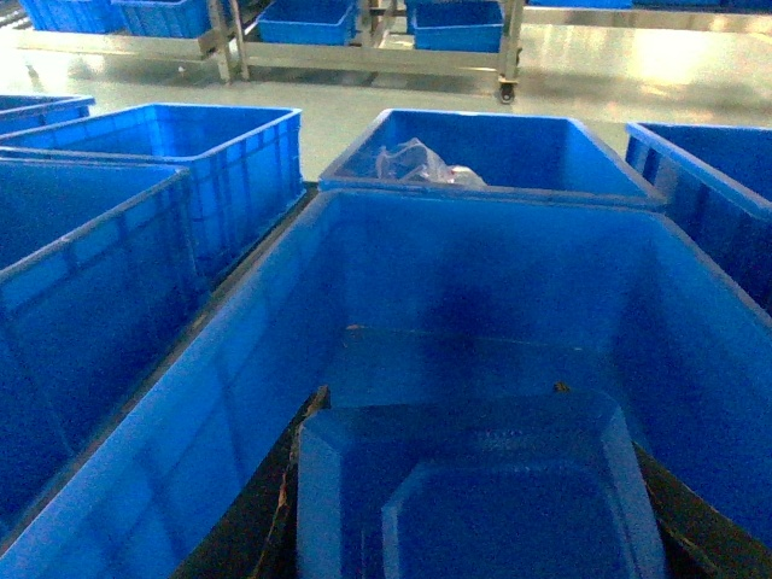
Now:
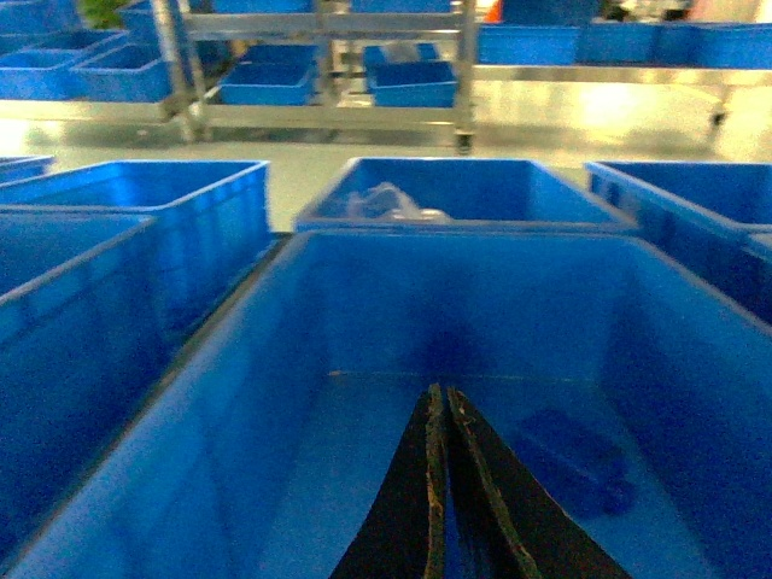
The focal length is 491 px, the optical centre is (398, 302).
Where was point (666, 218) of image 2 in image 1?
[700, 191]
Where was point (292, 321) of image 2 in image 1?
[312, 279]
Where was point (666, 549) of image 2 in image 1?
hidden
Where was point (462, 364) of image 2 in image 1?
[477, 327]
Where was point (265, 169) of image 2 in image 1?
[299, 117]
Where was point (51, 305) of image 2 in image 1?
[91, 253]
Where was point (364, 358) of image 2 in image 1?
[382, 316]
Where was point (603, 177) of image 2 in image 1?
[642, 142]
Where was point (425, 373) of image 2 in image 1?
[439, 333]
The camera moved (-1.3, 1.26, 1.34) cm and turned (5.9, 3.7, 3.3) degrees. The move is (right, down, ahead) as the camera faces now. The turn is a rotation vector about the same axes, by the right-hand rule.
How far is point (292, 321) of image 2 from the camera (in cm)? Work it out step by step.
Same point in image 1: (312, 279)
Lens distortion: small
With the camera's turn undone = (312, 279) rotated by (-5.9, -3.7, -3.3) degrees = (279, 336)
Parallax in y = 336 - 321 = 15 px
Pixels from centre = 336 - 302 = 34 px
Depth = (focal length * move down - pixels from centre * move ahead) / parallax = (491 * 1.26 - 34 * 1.34) / 15 = (618.66 - 45.56) / 15 = 573.1 / 15 = 38.2 cm
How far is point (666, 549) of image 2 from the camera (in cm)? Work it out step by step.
Same point in image 1: hidden, so can't triangulate
Estimated depth: about 33.0 cm
